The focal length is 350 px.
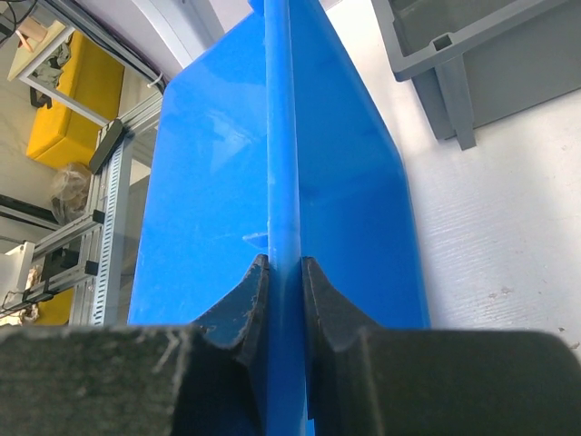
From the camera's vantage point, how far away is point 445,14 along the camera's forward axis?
1.546ft

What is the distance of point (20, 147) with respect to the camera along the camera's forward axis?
6.426 ft

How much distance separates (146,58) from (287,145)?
0.771 meters

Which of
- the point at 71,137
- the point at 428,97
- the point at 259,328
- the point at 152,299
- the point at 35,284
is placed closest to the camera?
the point at 259,328

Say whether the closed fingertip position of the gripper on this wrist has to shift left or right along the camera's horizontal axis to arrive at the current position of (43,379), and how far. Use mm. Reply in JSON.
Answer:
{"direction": "left", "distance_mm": 21}

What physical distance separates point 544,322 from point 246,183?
1.029 ft

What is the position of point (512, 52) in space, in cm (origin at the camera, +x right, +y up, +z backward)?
(19.7, 15.0, -31.2)

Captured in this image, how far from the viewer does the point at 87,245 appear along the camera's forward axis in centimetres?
74.1

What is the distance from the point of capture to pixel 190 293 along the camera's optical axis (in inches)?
6.95

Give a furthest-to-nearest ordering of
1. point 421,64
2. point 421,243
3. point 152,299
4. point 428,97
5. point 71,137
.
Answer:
point 71,137 → point 421,243 → point 428,97 → point 421,64 → point 152,299

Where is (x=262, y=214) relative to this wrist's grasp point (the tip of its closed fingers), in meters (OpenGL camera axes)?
(-0.012, 0.020, -0.016)

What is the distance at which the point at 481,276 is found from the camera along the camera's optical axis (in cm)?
36.1

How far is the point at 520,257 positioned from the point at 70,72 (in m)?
2.345

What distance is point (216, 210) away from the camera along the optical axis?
186 mm

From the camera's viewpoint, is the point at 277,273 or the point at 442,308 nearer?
the point at 277,273

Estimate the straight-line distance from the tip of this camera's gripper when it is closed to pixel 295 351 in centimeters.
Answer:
4.5

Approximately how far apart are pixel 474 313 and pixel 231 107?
30.8 cm

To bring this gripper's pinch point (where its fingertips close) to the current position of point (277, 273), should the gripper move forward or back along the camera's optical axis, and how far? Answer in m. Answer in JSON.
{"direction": "back", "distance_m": 0.023}

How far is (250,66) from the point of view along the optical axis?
214 mm

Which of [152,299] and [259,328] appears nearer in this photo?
[259,328]

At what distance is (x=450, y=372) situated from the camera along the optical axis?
32 mm

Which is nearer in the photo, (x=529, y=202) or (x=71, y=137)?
(x=529, y=202)

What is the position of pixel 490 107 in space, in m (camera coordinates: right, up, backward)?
(0.217, 0.123, -0.381)

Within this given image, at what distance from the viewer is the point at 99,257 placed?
0.705m

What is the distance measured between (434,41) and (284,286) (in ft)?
0.910

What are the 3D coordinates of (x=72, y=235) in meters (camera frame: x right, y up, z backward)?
(-0.482, -0.033, -0.769)

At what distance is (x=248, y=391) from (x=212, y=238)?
0.126 metres
